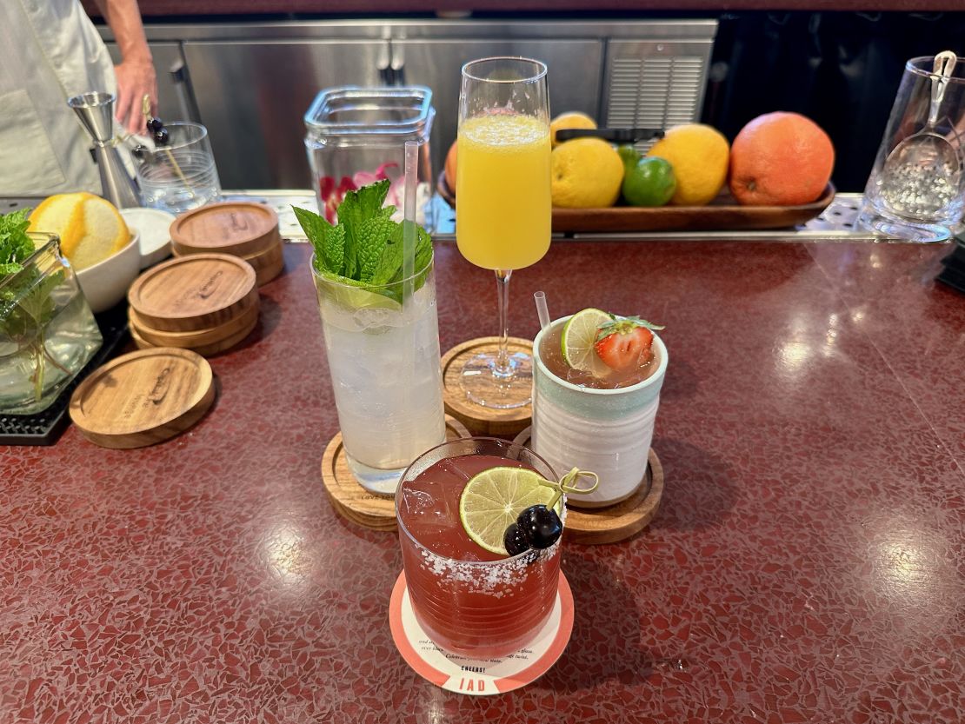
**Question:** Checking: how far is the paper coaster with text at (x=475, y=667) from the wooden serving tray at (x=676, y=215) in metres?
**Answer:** 0.491

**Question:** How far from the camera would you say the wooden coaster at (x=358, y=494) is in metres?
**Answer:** 0.569

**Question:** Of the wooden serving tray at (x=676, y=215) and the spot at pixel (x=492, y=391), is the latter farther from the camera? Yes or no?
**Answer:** no

